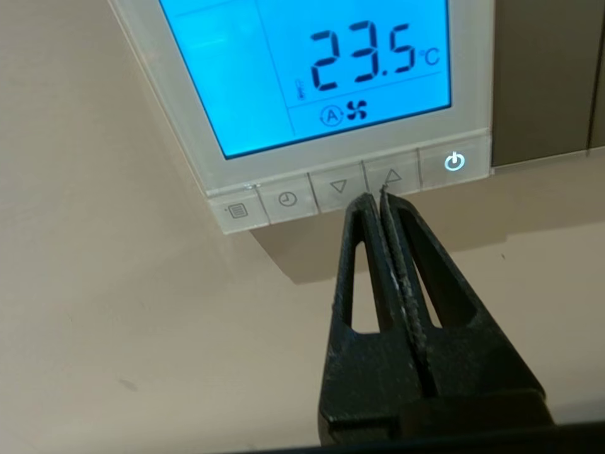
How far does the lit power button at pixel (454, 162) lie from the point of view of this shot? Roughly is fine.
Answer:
Close to 11 cm.
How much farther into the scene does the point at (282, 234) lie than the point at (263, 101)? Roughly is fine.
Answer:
Around 5 cm deeper.
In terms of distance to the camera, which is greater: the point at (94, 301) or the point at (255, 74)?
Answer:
The point at (94, 301), by depth.
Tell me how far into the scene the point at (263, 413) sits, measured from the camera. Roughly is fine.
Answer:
Roughly 22 cm from the viewpoint.
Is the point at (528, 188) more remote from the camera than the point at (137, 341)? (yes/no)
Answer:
no
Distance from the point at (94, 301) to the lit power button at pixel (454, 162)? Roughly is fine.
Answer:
Estimated: 15 cm.
